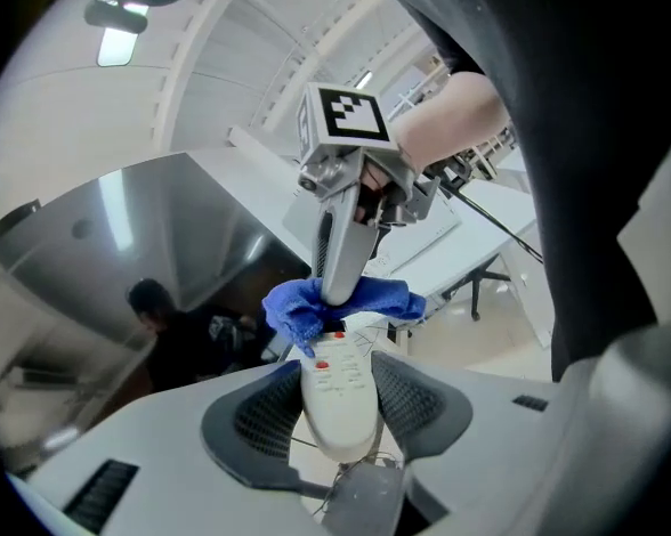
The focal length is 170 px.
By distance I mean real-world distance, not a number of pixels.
The estimated distance from the spot at 188,310 to the spot at 350,349 is 0.337 m.
Along the camera's viewing axis, the spot at 389,366 is 0.076 m out.
The camera sees the spot at 350,349 at a depth of 0.099 m.
